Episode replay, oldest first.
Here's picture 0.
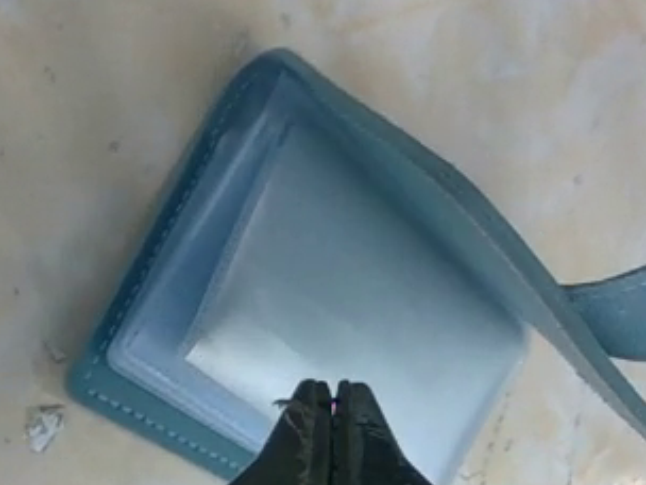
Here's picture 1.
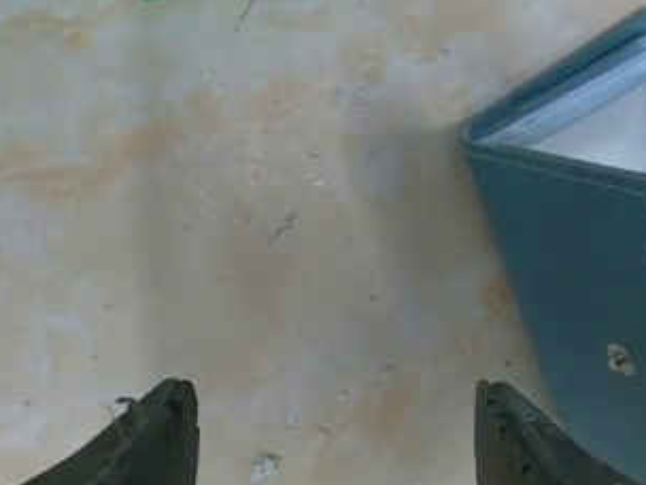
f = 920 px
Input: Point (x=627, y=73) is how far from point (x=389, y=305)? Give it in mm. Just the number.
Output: 96
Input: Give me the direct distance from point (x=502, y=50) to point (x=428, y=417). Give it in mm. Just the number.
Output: 107
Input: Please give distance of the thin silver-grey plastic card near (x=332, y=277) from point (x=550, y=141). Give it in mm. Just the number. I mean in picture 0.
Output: 89
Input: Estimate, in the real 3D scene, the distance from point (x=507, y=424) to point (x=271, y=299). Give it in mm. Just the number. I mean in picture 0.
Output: 100
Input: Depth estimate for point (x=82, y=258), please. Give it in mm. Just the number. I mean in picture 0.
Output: 175
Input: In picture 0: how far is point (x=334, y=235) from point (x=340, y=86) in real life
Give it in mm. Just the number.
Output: 35
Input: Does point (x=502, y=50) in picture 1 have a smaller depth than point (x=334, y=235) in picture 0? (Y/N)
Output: N.
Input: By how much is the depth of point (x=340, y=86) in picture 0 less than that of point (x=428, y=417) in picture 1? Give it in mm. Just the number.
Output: 58
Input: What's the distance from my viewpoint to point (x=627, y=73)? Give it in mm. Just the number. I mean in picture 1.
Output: 265
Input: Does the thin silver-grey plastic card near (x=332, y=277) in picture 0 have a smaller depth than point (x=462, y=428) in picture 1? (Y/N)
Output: Y.
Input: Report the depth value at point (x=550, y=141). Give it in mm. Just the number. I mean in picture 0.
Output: 255
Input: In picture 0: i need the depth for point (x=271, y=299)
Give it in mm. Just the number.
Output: 191
